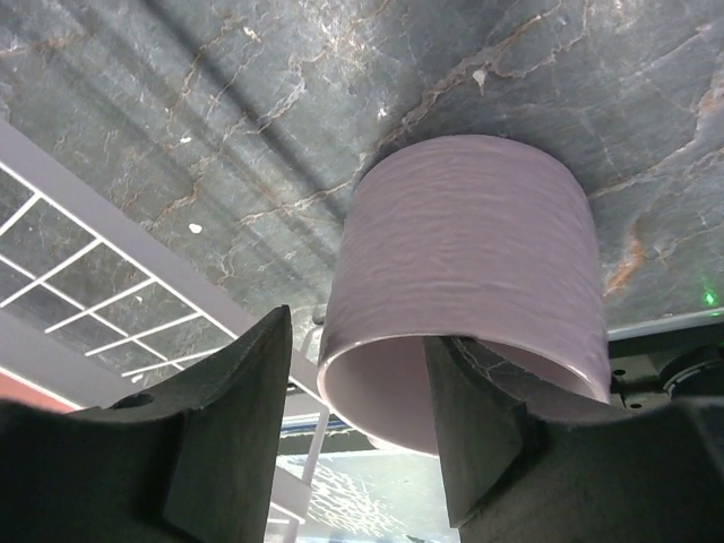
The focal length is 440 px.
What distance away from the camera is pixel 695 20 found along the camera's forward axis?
125 millimetres

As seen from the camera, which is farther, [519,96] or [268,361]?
[519,96]

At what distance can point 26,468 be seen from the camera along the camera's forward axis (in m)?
0.035

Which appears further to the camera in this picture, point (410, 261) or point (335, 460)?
point (335, 460)

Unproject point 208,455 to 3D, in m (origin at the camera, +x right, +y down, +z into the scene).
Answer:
(-0.023, 0.028, 0.067)

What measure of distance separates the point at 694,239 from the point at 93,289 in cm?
33.9

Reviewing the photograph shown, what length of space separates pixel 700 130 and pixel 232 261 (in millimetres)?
215

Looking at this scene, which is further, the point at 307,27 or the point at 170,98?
the point at 170,98

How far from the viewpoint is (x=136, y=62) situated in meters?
0.167

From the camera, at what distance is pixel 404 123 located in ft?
0.542

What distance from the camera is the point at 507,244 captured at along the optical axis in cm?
13.2

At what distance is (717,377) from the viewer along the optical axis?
204 mm

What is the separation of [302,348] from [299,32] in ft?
0.665

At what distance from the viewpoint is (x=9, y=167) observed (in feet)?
0.453

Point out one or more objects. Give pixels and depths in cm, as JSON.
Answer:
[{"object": "mauve mug", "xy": [470, 255], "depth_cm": 13.0}]

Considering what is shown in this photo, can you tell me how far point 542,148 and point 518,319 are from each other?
7.6 centimetres

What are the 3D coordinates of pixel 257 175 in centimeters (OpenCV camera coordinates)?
(-4.7, -4.3, 19.7)

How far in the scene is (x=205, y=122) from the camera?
0.595ft
